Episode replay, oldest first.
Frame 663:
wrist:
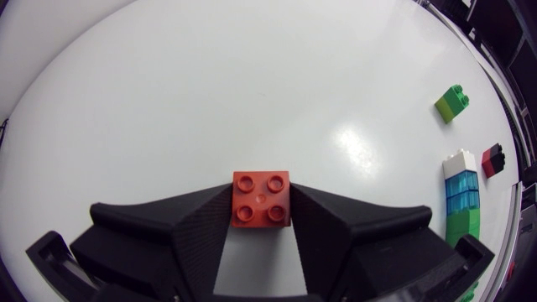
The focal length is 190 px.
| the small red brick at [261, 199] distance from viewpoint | 9.9 centimetres |
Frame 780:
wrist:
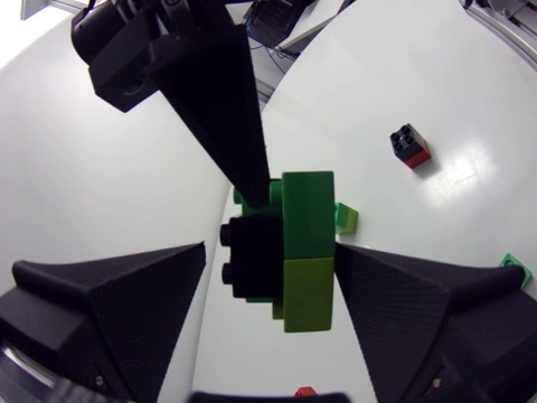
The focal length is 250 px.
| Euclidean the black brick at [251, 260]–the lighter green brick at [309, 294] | 2.5 centimetres |
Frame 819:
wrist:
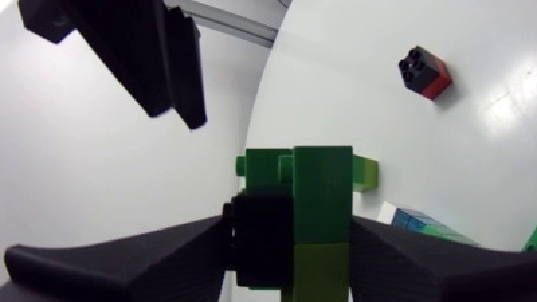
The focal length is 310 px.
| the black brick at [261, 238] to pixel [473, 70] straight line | 24.3 centimetres |
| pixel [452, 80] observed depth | 24.4 centimetres |
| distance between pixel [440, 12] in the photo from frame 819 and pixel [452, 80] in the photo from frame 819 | 9.0 centimetres |
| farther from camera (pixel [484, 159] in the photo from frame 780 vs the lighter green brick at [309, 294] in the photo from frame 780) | pixel [484, 159] in the photo from frame 780 |
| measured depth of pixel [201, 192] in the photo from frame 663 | 7.9 centimetres |
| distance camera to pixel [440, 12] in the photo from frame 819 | 27.1 centimetres |
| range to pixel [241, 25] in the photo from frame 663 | 20.3 centimetres |
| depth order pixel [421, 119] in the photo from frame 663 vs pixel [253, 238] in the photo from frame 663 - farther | pixel [421, 119] in the photo from frame 663 |
